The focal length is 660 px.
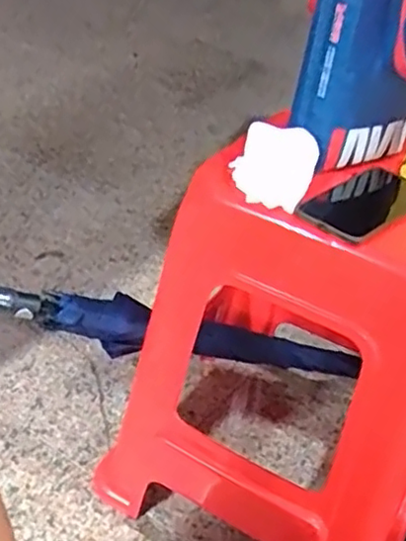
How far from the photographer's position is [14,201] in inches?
58.38

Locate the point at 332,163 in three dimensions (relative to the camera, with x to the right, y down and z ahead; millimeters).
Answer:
(139, -114, 720)

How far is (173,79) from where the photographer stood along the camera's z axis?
2077mm

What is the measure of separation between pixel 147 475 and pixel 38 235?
70.3 cm

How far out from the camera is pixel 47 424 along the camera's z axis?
1.003 m

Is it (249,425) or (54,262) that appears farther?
(54,262)

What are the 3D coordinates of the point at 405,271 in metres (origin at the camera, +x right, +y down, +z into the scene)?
(0.183, 0.001, 0.597)

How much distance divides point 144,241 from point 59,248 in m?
0.178

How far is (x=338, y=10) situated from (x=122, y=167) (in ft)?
3.313

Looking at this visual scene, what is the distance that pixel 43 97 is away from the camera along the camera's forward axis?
181.0 centimetres

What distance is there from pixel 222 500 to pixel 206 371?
0.347m

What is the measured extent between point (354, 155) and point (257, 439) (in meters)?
0.503

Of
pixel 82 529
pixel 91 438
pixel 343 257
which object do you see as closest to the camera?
pixel 343 257

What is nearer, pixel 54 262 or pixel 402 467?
pixel 402 467

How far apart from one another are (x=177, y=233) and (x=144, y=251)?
641 mm

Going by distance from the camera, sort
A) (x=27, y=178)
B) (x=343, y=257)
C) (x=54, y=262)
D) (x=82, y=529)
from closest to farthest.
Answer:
1. (x=343, y=257)
2. (x=82, y=529)
3. (x=54, y=262)
4. (x=27, y=178)

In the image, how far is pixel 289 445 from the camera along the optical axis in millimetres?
1014

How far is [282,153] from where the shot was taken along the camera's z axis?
0.676m

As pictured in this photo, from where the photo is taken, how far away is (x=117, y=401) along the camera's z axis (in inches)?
41.49

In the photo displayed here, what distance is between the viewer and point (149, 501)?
0.914m

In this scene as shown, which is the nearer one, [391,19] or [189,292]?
[391,19]

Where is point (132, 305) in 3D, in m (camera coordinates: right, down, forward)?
(-0.090, 0.045, 0.840)

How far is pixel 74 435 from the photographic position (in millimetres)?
989
